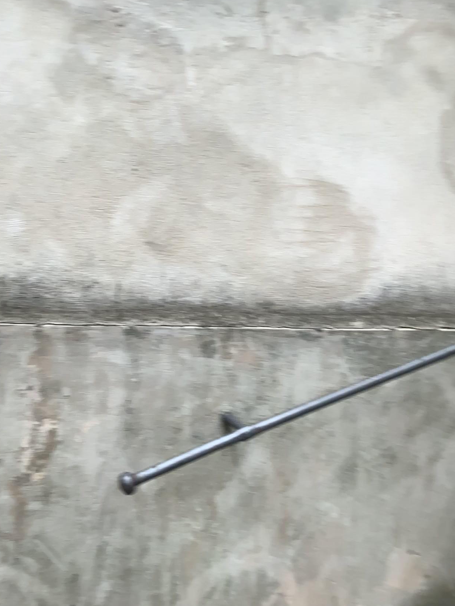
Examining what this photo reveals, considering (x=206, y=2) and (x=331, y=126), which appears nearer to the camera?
(x=206, y=2)

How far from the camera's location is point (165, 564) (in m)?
1.55

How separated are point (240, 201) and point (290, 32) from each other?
20.3 inches

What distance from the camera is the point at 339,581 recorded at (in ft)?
5.70

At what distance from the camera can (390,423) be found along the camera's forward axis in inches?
70.2

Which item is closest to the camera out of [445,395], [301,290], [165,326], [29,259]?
[29,259]

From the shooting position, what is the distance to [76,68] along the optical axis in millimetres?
1490

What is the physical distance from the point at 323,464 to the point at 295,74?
1139mm

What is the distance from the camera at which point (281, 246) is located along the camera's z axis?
170cm

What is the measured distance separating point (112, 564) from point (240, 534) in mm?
355

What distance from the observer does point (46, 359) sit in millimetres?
1438

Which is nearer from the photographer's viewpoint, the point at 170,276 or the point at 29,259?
the point at 29,259

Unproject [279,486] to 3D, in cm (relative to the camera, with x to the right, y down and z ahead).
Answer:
(15, 52, 167)

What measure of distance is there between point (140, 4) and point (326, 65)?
1.84 feet

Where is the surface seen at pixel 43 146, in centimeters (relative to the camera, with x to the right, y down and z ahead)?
(-45, -39, 146)

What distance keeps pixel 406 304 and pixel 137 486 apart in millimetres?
971

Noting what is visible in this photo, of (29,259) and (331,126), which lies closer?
(29,259)

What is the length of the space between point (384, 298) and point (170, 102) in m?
0.85

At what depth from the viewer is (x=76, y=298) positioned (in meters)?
1.48

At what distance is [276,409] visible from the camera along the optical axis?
1655 millimetres

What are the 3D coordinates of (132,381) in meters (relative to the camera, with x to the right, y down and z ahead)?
(-0.25, 0.20, 1.51)

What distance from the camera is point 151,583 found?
1.54m

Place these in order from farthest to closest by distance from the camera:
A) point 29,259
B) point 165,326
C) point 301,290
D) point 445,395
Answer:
point 445,395, point 301,290, point 165,326, point 29,259
